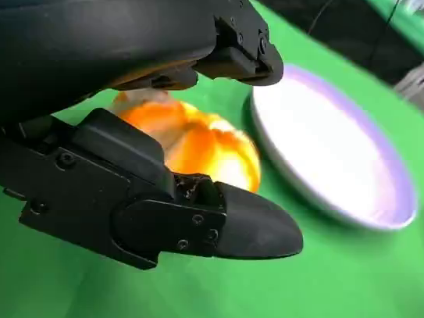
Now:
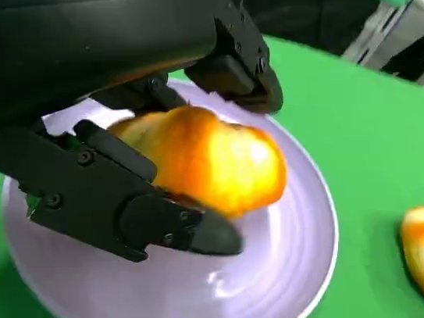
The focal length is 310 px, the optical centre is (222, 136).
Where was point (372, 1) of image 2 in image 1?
[418, 57]
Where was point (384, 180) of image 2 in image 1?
out of view
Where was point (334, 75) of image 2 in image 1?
[394, 106]
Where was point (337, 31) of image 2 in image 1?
[382, 74]
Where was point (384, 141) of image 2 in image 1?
out of view
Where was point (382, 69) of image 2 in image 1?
hidden
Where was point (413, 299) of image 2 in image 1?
out of view
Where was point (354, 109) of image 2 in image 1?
[408, 135]
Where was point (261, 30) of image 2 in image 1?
hidden
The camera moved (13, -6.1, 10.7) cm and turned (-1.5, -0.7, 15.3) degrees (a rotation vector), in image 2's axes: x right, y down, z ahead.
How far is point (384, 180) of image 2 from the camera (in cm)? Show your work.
In image 1: out of view, so can't triangulate
Depth ~ 29.3 cm
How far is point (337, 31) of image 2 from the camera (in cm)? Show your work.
In image 1: (382, 74)
Lens distortion: small
Corrected for the turn = (382, 74) rotated by (1.5, 0.7, -15.3) degrees = (365, 24)
Shift in x = 365 - 337 = 28 px
Pixels from centre = 365 - 222 = 143 px
Depth = (focal length * move right - pixels from centre * move ahead) / shift = (310 * 13 - 143 * 10.7) / 28 = (4030 - 1530.1) / 28 = 2499.9 / 28 = 89.3 cm
